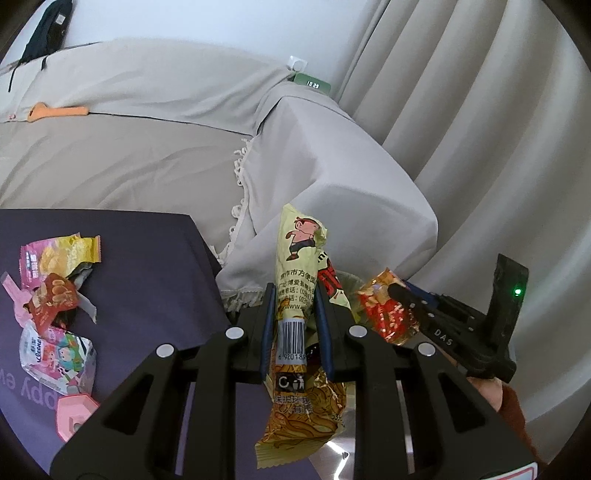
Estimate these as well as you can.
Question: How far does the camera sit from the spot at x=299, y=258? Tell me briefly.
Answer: 116 mm, roughly.

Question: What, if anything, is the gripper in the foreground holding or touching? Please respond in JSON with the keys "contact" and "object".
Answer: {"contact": true, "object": "long yellow and gold snack wrapper"}

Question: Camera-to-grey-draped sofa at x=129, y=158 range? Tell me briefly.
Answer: 406 mm, roughly.

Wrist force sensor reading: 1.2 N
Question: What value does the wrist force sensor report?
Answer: The wrist force sensor reports 1.2 N.

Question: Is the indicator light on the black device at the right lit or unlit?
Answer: Lit, glowing green

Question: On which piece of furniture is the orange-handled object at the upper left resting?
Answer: The orange-handled object is resting on the grey covered sofa.

